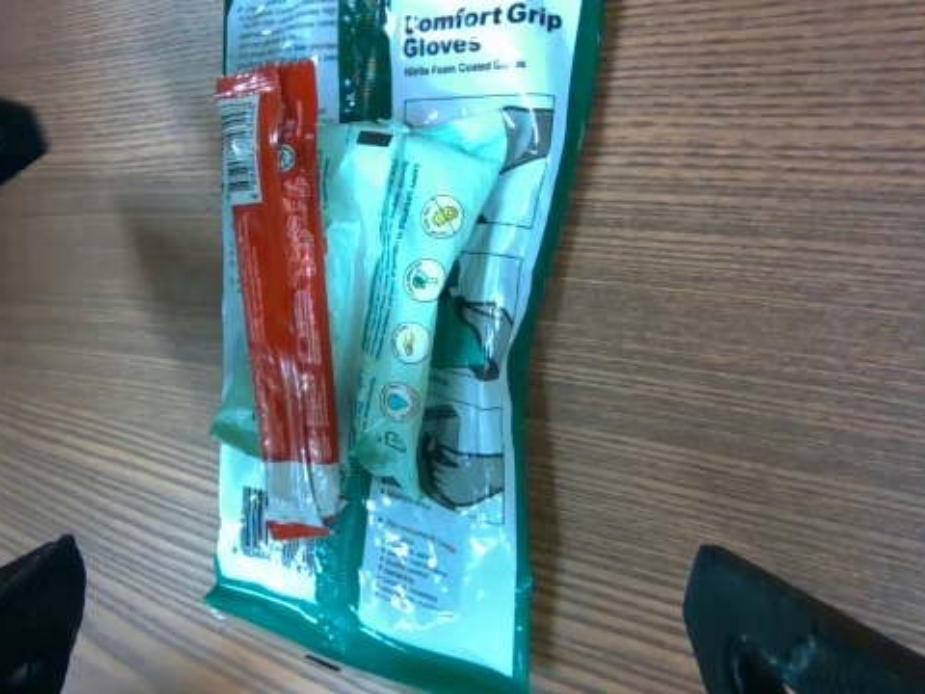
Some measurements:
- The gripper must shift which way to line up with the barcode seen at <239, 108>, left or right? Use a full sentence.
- In this image, the barcode seen at <239, 108> sits on the gripper's left.
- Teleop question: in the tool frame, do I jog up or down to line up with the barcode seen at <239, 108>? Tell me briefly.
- The gripper should go up.
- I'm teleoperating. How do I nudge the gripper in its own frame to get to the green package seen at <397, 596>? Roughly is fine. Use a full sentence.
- The hand-frame displacement from the fingertips to the green package seen at <397, 596> is 4 millimeters to the right, 107 millimeters down and 98 millimeters forward.
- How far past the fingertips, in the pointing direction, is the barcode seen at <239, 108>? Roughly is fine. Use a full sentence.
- Measured along the approach axis, the fingertips are short of the barcode seen at <239, 108> by 127 millimeters.
